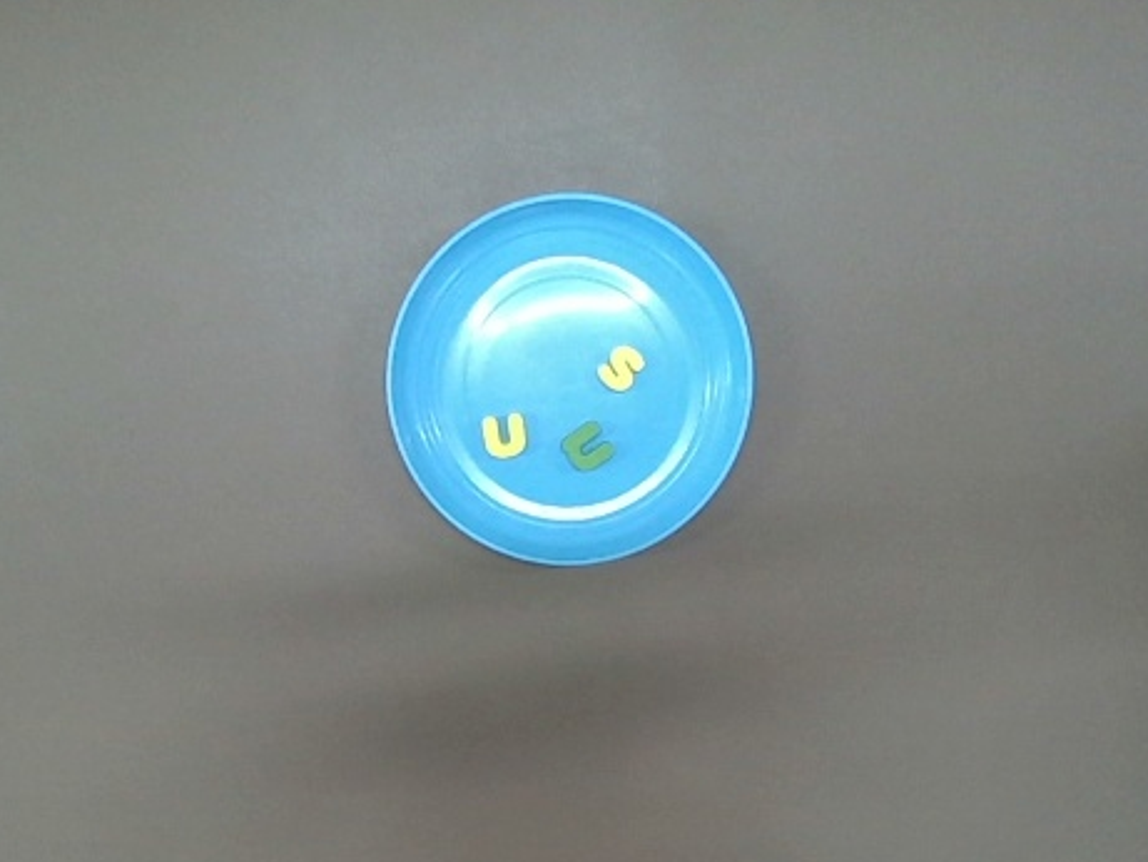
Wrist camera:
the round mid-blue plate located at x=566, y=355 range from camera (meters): 0.534
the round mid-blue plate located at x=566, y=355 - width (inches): 7.7
